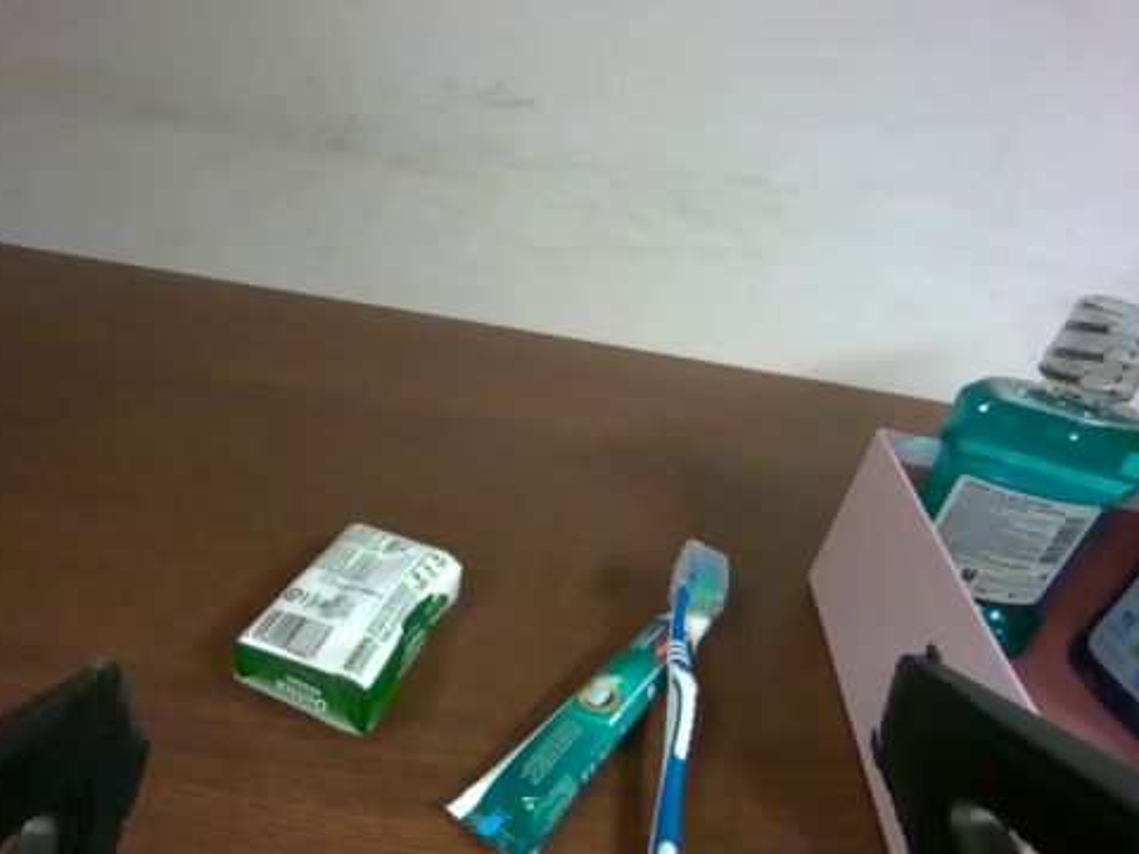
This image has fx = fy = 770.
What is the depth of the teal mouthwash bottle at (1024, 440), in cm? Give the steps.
True size: about 7.5 cm
Edge pixels: (959, 393), (1112, 505)
Apparent size = sqrt((1112 - 959)^2 + (505 - 393)^2) = 190 px
Depth = focal length * true size / apparent size = 770 * 7.5 / 190 = 30.4 cm
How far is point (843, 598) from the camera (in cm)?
35.7
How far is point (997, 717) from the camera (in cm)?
7.5
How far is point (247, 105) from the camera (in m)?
0.551
